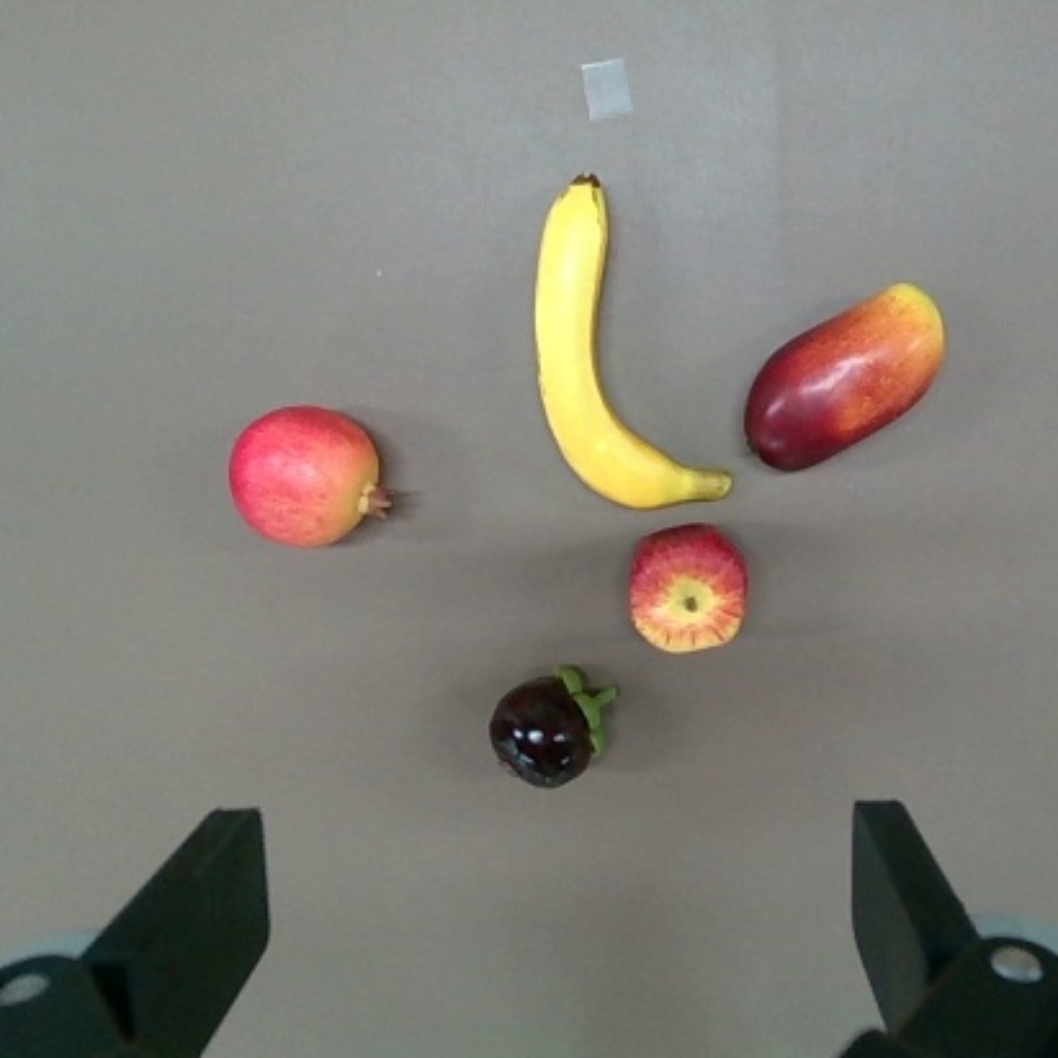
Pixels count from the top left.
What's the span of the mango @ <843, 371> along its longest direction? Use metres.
0.115 m.
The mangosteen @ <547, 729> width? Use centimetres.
6.2 cm.
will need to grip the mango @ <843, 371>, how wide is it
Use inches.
2.5 in.
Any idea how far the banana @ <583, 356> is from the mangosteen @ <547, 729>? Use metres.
0.204 m.
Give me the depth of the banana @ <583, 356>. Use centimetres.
53.6 cm.
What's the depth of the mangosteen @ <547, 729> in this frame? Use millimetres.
544 mm.
